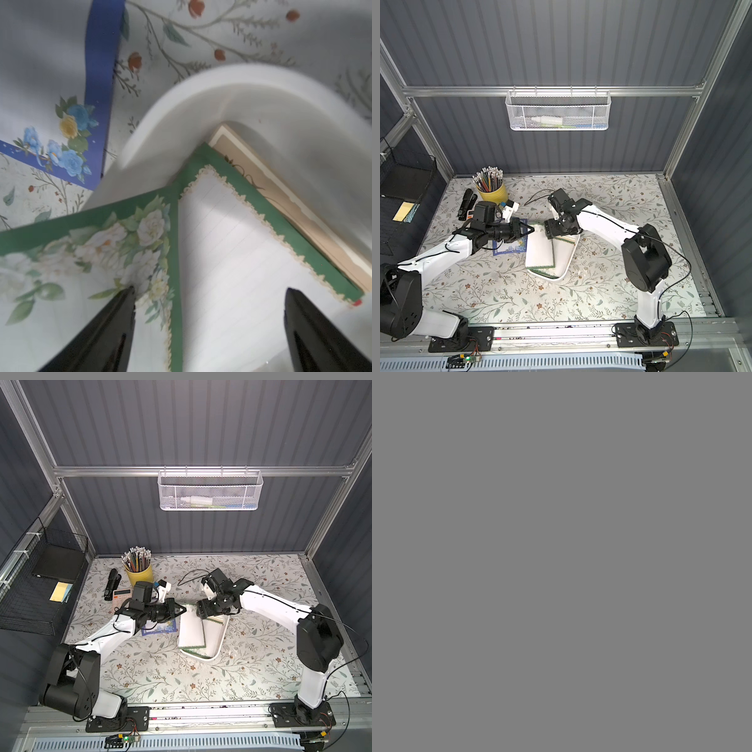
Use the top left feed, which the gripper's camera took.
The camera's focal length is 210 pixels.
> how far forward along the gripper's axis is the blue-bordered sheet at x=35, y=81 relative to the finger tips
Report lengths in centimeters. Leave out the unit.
12.5
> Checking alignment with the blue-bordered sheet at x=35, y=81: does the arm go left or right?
left
